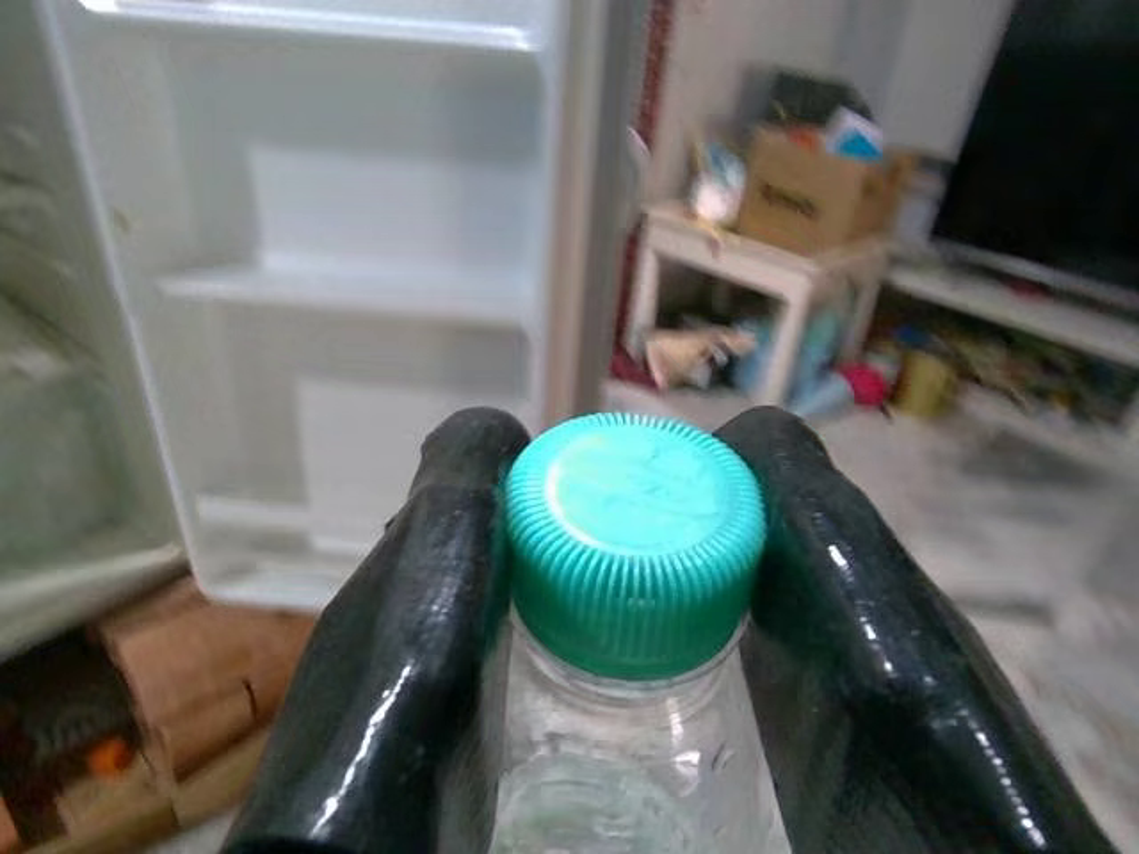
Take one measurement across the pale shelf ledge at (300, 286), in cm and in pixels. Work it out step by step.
Physical size: about 31.1 cm
Edge pixels: (168, 274), (530, 307)
Size in pixels = sqrt((530 - 168)^2 + (307 - 274)^2) = 364 px
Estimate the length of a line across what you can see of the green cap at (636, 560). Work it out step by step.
Physical size: about 3.0 cm
Edge pixels: (636, 415), (636, 678)
Size in pixels = 678 - 415 = 263 px
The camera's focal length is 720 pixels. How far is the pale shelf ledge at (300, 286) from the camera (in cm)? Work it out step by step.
Depth = focal length * physical size / size in pixels = 720 * 31.1 / 364 = 61.5 cm
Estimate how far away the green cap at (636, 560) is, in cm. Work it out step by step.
Depth = focal length * physical size / size in pixels = 720 * 3.0 / 263 = 8.2 cm
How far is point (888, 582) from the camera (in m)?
0.062
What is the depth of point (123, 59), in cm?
54.0
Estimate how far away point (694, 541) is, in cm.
7.2
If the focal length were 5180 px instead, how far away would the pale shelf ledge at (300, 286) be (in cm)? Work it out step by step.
Depth = focal length * physical size / size in pixels = 5180 * 31.1 / 364 = 442.6 cm
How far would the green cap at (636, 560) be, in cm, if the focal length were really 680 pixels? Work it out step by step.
Depth = focal length * physical size / size in pixels = 680 * 3.0 / 263 = 7.8 cm
